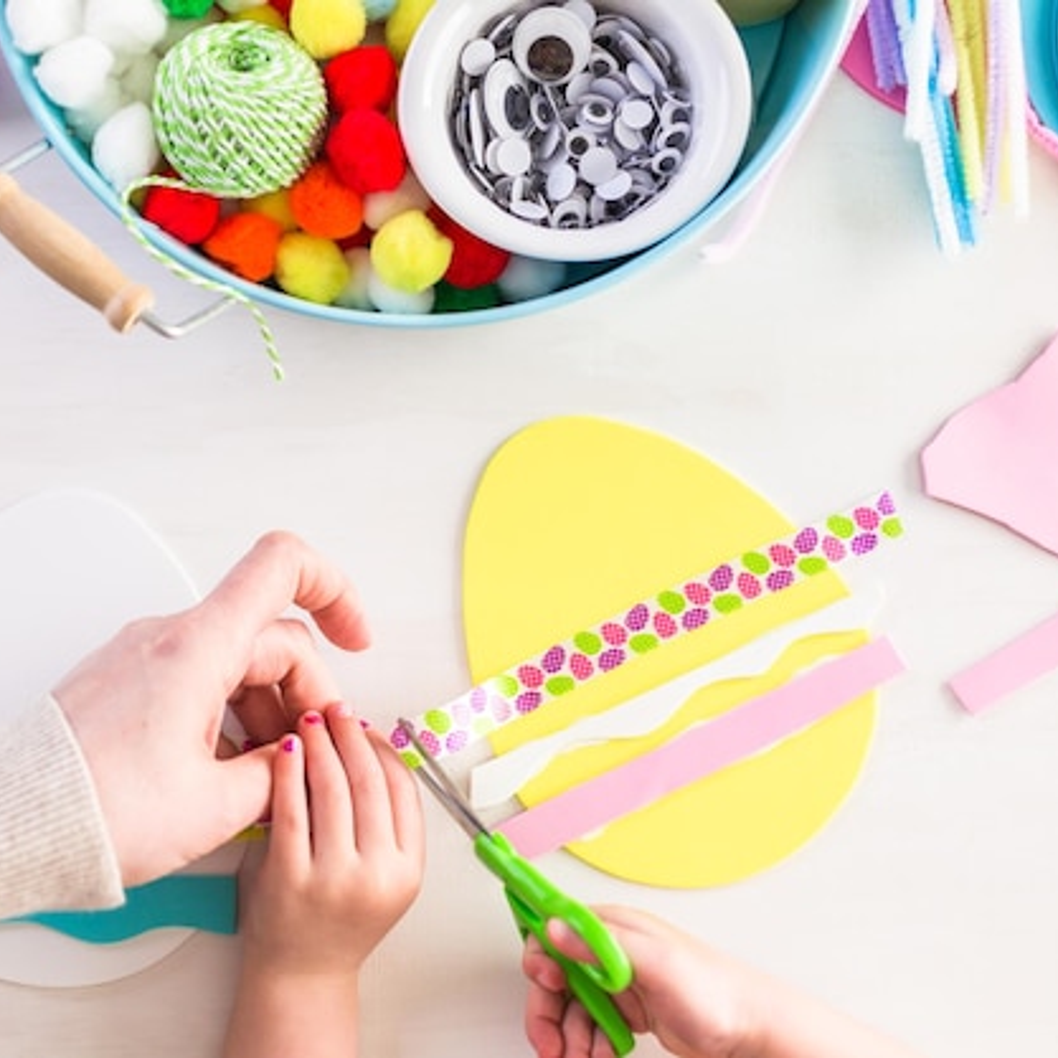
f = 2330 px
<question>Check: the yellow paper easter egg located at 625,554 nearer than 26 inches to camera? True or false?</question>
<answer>false</answer>
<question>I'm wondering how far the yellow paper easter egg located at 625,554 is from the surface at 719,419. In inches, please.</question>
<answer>I get 2.6 inches.</answer>
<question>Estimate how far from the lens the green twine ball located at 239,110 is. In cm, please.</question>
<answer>84.8 centimetres, roughly.</answer>
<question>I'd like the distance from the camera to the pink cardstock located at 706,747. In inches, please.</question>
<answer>Roughly 36.2 inches.</answer>
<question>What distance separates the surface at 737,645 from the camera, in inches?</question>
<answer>Roughly 36.6 inches.</answer>
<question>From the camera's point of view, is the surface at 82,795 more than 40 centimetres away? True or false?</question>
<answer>true</answer>
